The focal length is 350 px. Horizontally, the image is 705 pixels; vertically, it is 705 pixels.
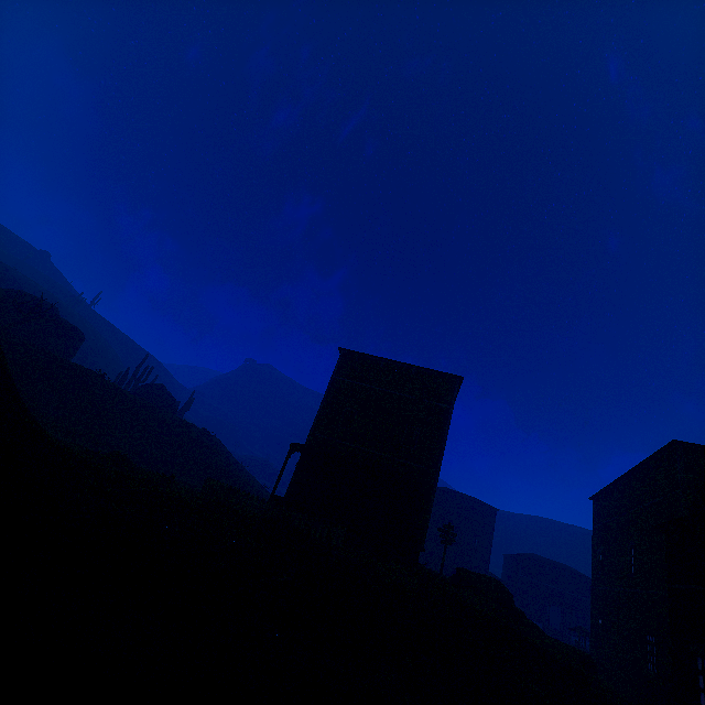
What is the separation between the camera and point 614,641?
19.8 meters

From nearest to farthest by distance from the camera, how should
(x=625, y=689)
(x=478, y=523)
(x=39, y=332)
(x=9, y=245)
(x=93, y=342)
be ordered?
(x=625, y=689) < (x=39, y=332) < (x=478, y=523) < (x=93, y=342) < (x=9, y=245)

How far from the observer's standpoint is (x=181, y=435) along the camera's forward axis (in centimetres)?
3422

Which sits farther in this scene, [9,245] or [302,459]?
[9,245]

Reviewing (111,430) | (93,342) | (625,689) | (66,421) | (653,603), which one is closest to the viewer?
(653,603)

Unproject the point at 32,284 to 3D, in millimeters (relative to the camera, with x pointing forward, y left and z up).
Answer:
(52219, 47405, 10036)

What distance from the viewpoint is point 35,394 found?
2300 cm

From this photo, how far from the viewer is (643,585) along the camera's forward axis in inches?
682

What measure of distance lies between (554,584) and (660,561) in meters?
32.6

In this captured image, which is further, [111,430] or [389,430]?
[111,430]

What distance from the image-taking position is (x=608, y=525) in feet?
76.5

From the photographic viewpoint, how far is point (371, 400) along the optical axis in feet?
74.0

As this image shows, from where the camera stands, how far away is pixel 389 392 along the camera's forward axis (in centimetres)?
2267

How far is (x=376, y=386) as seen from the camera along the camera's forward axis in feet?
75.5

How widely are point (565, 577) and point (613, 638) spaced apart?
86.4ft

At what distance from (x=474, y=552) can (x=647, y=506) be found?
2854 cm

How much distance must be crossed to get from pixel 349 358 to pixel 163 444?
1961 cm

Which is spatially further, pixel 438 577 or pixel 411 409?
pixel 411 409

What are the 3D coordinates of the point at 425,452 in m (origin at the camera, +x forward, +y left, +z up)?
(20.59, -4.28, -5.82)

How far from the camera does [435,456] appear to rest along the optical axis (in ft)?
67.0

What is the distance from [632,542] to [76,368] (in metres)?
39.2

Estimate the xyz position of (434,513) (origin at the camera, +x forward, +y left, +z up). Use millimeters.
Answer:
(43625, -10156, -19972)

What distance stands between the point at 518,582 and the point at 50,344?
186 feet
